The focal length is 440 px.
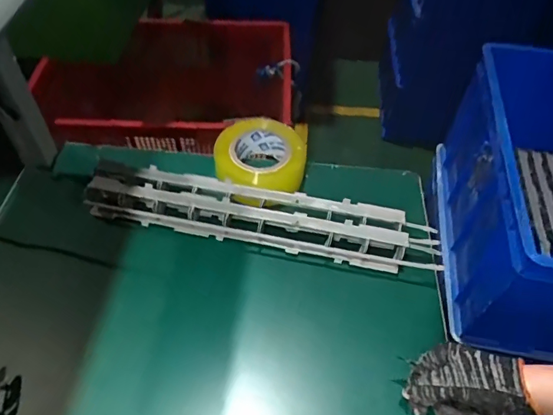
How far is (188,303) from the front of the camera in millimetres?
551

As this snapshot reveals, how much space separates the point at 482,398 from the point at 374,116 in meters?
1.650

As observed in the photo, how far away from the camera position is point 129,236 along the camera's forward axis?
0.605 m

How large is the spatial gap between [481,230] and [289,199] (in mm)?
496

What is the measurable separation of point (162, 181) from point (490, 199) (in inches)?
23.98

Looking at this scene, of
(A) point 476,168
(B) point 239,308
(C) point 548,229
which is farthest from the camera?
(C) point 548,229

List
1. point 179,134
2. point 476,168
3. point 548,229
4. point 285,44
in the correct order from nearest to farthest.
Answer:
1. point 476,168
2. point 548,229
3. point 179,134
4. point 285,44

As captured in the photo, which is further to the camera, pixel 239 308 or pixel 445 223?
pixel 445 223

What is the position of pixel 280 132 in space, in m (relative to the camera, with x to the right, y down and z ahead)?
(0.006, -0.115, 0.683)

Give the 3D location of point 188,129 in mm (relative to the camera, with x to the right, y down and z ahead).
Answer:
(-258, -228, 1304)

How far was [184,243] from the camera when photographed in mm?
597

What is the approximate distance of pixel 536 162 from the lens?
3.287 ft

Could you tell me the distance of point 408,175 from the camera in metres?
0.699

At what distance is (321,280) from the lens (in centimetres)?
57.9

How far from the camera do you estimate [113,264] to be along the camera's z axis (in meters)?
0.589

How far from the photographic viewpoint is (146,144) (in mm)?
1360

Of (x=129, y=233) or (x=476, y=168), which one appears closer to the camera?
(x=129, y=233)

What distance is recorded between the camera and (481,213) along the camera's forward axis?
866 mm

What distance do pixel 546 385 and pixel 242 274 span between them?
34.9 cm

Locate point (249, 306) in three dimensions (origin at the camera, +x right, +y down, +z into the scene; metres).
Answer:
(-0.034, 0.125, 0.557)

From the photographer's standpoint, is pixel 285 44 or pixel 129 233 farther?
pixel 285 44

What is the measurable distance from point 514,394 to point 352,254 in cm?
22.8

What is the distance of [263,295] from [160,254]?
147 mm
